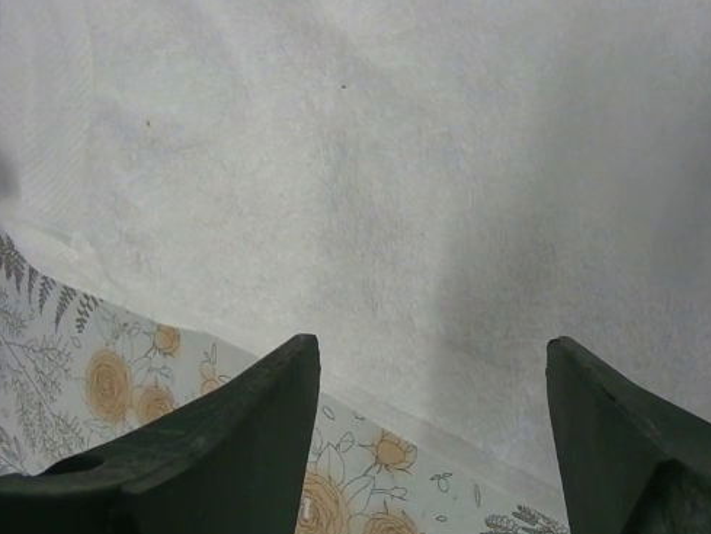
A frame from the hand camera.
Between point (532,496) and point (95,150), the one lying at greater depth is point (95,150).
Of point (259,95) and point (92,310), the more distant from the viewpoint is point (92,310).
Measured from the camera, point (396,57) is 23 centimetres away.
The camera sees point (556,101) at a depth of 19 centimetres.
